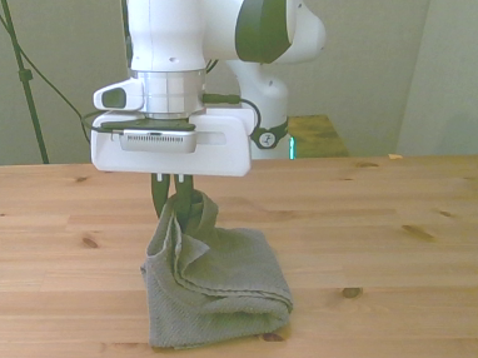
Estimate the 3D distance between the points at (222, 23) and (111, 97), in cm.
15.5
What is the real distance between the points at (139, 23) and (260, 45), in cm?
14.4
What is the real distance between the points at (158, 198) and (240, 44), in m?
0.214
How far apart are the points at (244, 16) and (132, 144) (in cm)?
19.9
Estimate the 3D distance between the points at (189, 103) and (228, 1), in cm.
12.8
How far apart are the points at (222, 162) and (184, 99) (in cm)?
8.8
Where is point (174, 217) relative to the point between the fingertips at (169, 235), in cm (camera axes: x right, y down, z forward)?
0.8, -2.6, -2.4
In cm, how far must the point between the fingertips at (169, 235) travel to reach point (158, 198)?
5.9
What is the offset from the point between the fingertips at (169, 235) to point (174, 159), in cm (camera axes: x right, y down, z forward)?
0.9, -9.8, -5.9
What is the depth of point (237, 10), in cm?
55.8
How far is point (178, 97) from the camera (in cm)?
54.2
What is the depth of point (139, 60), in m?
0.538
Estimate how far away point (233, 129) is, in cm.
56.3
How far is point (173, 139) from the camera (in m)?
0.582
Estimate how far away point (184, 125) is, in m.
0.574
